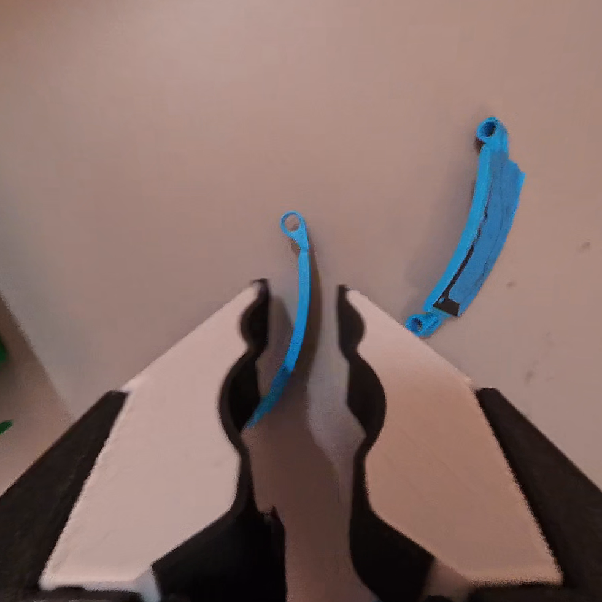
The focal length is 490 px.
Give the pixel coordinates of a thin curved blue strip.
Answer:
(302, 303)

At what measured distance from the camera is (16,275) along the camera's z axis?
0.169m

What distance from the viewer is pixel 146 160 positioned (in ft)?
0.535

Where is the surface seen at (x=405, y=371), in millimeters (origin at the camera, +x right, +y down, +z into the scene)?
(21, 14, 98)

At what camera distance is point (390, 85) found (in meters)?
0.159

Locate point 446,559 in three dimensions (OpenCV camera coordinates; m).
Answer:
(0.019, 0.034, 0.062)

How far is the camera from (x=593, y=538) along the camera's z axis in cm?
6.5

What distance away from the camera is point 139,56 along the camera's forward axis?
158 mm

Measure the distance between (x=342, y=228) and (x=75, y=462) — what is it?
0.113 meters

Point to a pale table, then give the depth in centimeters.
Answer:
(359, 3), 15.6 centimeters

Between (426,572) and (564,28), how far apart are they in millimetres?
165

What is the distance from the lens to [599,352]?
0.568 ft

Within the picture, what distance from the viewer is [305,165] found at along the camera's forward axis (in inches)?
6.43

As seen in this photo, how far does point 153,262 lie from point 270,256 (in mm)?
39

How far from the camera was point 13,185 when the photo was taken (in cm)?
16.4

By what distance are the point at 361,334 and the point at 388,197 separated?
67mm
